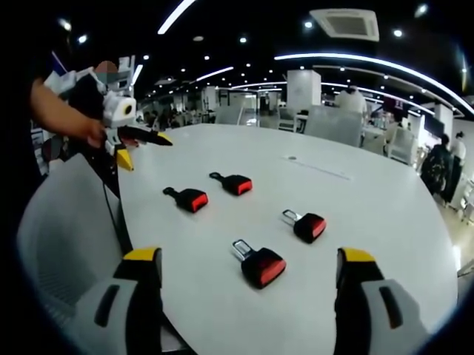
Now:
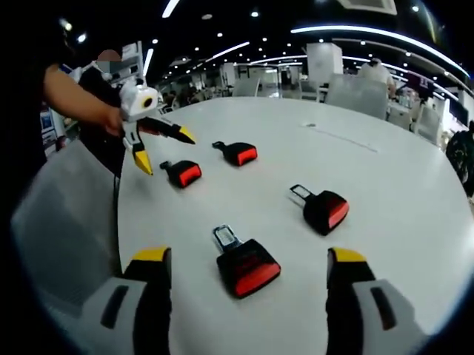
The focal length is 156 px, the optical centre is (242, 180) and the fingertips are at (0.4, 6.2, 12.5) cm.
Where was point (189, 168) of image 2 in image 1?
[198, 197]
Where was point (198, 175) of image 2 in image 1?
[205, 202]
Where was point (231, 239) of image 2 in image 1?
[247, 249]
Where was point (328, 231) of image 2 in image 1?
[312, 240]
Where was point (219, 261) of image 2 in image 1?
[242, 264]
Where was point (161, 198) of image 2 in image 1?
[174, 221]
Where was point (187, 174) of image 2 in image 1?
[197, 202]
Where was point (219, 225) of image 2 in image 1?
[236, 240]
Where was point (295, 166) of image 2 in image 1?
[281, 194]
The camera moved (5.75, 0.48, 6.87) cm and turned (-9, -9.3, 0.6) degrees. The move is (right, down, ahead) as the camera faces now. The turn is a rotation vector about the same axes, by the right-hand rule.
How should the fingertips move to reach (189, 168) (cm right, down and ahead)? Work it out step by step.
In image 1: (198, 197)
Lens distortion: small
With the camera's turn undone = (198, 197) rotated by (9, 9.3, -0.6) degrees = (225, 173)
Shift in x = 225 - 189 = 36 px
Pixels from centre = 225 - 242 = -17 px
Depth = (focal length * move right - pixels from centre * move ahead) / shift = (156 * 5.75 - (-17) * 6.87) / 36 = (897 - (-116.79)) / 36 = 1013.79 / 36 = 28.2 cm
Right of the camera ~ -10.0 cm
Down from the camera ~ -2.2 cm
From the fingertips = (right, down, depth) - fingertips = (-10.0, -2.2, 28.2) - (0.4, 6.2, 12.5) = (-10.4, -8.4, 15.7) cm
If I closed now, would that point be between the fingertips? no
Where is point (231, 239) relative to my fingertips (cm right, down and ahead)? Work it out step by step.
In image 1: (247, 249)
Lens distortion: small
With the camera's turn undone = (247, 249) rotated by (9, 9.3, -0.6) degrees = (272, 222)
Shift in x = 272 - 231 = 41 px
Pixels from centre = 272 - 242 = 30 px
Depth = (focal length * move right - pixels from centre * move ahead) / shift = (156 * 5.75 - 30 * 6.87) / 41 = (897 - 206.1) / 41 = 690.9 / 41 = 16.9 cm
Right of the camera ~ -1.2 cm
Down from the camera ~ 6.8 cm
From the fingertips = (right, down, depth) - fingertips = (-1.2, 6.8, 16.9) - (0.4, 6.2, 12.5) = (-1.6, 0.6, 4.4) cm
If I closed now, would that point be between the fingertips? no
